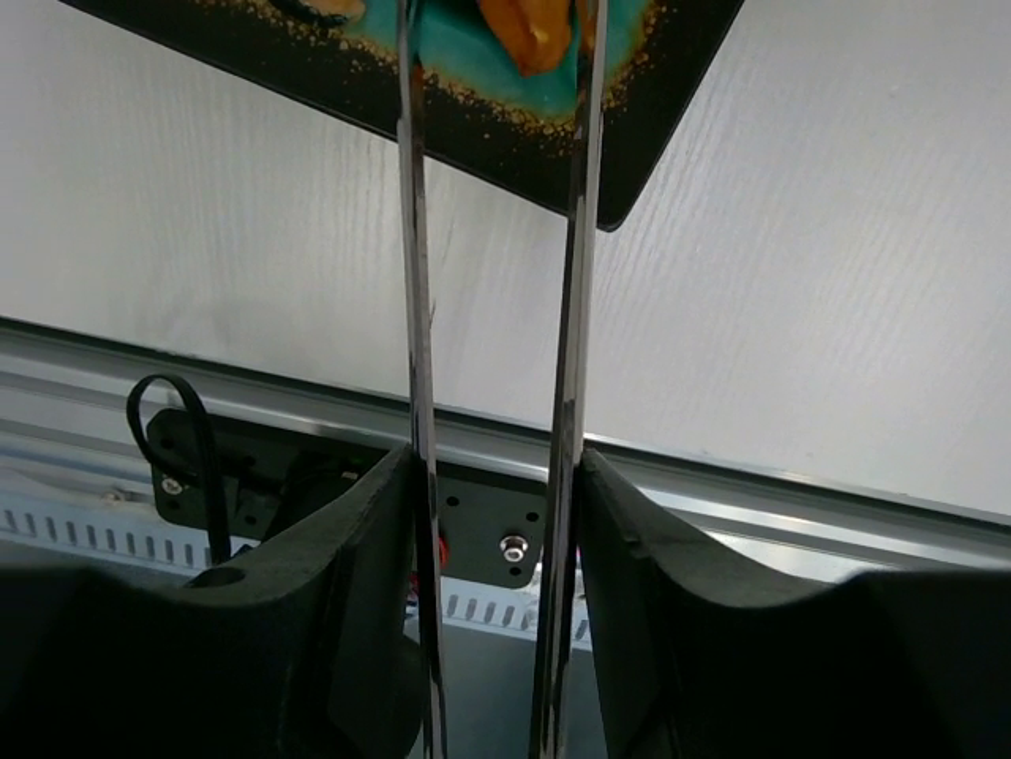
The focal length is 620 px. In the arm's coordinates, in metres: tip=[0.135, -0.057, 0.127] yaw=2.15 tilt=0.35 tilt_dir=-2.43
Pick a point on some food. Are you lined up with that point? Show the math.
Food: at (531, 30)
Going straight down, the gripper lands at: (518, 287)
Gap right in the image ≈ 0.003 m
Gap up in the image ≈ 0.092 m
Image right, in the arm's axes = (cos(yaw), sin(yaw)) = (cos(2.15), sin(2.15)) = (-0.547, 0.837)
Image up, in the arm's axes = (-sin(yaw), cos(yaw)) = (-0.837, -0.547)
Move = gap right · image right + gap up · image up = 0.003 · (-0.547, 0.837) + 0.092 · (-0.837, -0.547) = (-0.079, -0.048) m
New position = tip + move = (0.135, -0.057) + (-0.079, -0.048) = (0.056, -0.105) m
Length of the move = √((-0.079)² + (-0.048)²) = 0.092 m
Lined up (within 0.02 m)? 0.092 ≥ 0.02, so no
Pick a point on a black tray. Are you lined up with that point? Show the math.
Black tray: at (507, 141)
Going straight down, the gripper lands at: (518, 287)
Gap right in the image ≈ -0.004 m
Gap up in the image ≈ 0.059 m
Image right, in the arm's axes = (cos(yaw), sin(yaw)) = (cos(2.15), sin(2.15)) = (-0.547, 0.837)
Image up, in the arm's axes = (-sin(yaw), cos(yaw)) = (-0.837, -0.547)
Move = gap right · image right + gap up · image up = -0.004 · (-0.547, 0.837) + 0.059 · (-0.837, -0.547) = (-0.047, -0.036) m
New position = tip + move = (0.135, -0.057) + (-0.047, -0.036) = (0.088, -0.093) m
Length of the move = √((-0.047)² + (-0.036)²) = 0.059 m
Lined up (within 0.02 m)? 0.059 ≥ 0.02, so no
